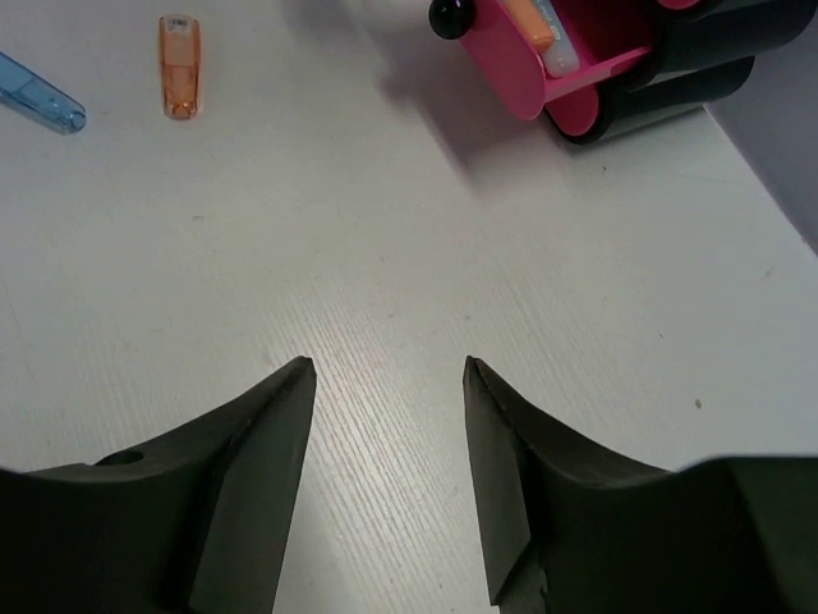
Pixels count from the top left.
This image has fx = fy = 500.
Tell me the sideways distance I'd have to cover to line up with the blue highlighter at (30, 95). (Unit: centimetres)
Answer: I need to move sideways to line up with the blue highlighter at (30, 95), and the move is 23.2 centimetres left.
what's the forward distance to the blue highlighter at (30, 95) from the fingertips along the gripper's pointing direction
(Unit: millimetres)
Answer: The fingertips would come level with the blue highlighter at (30, 95) after a forward move of 218 millimetres.
